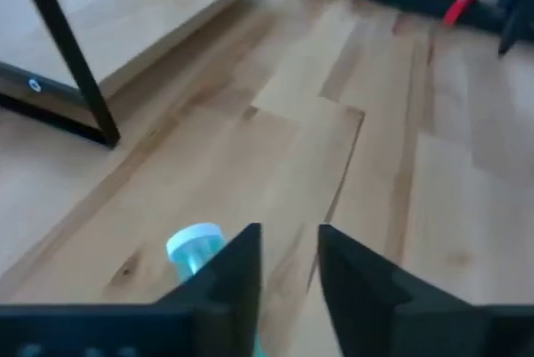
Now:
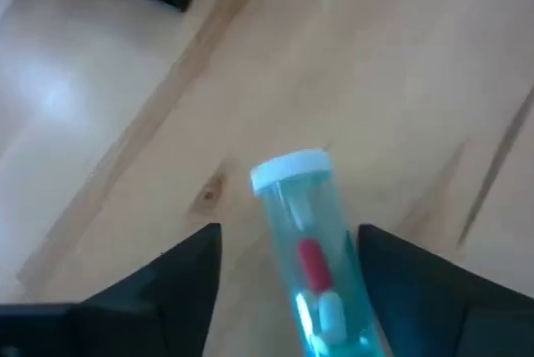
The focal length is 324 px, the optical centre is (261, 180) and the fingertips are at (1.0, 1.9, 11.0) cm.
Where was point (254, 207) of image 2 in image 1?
[164, 274]
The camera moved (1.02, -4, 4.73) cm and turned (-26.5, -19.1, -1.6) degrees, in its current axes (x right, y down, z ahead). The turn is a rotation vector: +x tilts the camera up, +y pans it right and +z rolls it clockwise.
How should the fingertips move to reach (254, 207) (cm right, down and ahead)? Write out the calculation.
Same point in image 1: (164, 274)
Lens distortion: small
Corrected for the turn = (164, 274) rotated by (26.5, 19.1, 1.6) degrees = (277, 118)
Disparity in y = 118 - 207 = -89 px
Pixels from centre = 118 - 180 = -62 px
Depth = (focal length * move down - pixels from centre * move ahead) / disparity = (324 * (-4) - (-62) * 4.73) / (-89) = (-1296 - (-293.26)) / (-89) = -1002.74 / (-89) = 11.3 cm
Right of the camera = (x - centre x) * depth / focal length = (254 - 261) * 11.3 / 324 = -0.2 cm
Down from the camera = (y - centre y) * depth / focal length = (207 - 180) * 11.3 / 324 = 0.9 cm
From the fingertips = (right, down, depth) - fingertips = (-0.2, 0.9, 11.3) - (1.0, 1.9, 11.0) = (-1.2, -1.0, 0.3) cm
If I closed now, would that point be between the fingertips? maybe
